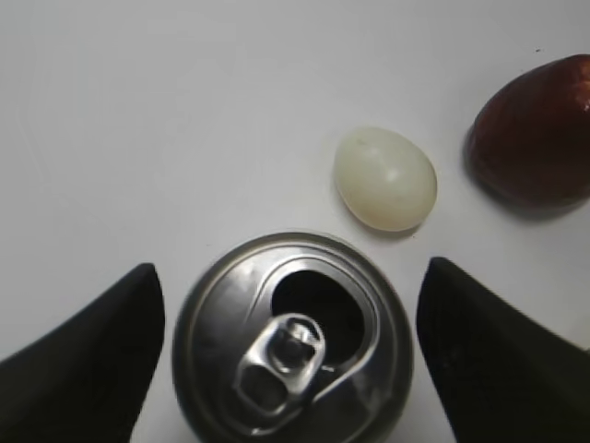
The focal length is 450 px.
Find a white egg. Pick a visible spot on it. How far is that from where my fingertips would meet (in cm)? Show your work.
Where the fingertips would meet: at (292, 299), depth ≈ 12.1 cm
White egg: at (384, 178), depth ≈ 18.9 cm
Ahead = object depth - fingertip depth = 18.9 - 12.1 = 6.8 cm
Right of the fingertips ≈ 3.8 cm
Down from the fingertips ≈ -3.6 cm
Straight-line distance = √(ahead² + right² + down²) = √(6.8² + 3.8² + (-3.6)²) = 8.6 cm
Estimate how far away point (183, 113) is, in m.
0.231
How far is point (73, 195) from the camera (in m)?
0.223
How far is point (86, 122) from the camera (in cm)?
23.2
